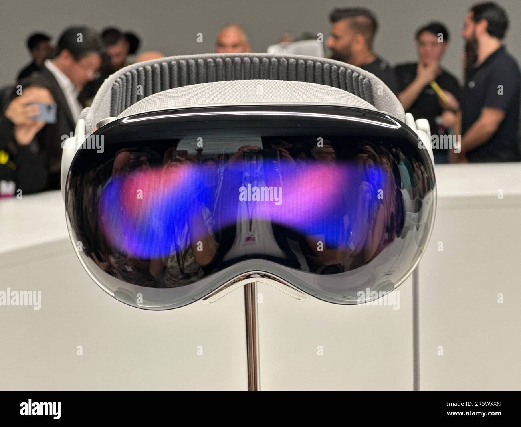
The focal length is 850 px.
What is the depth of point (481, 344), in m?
0.74
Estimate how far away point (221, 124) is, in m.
0.38
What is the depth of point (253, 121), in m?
0.38
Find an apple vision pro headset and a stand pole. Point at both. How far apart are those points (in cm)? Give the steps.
Apple vision pro headset: pixel (246, 181), depth ≈ 38.1 cm
Stand pole: pixel (253, 336), depth ≈ 50.8 cm
Difference across the image ≈ 8.8 cm
Depth difference = 50.8 − 38.1 = 12.7 cm
Straight-line distance = √(difference across the image² + depth difference²) = √(8.8² + 12.7²) = 15.5 cm
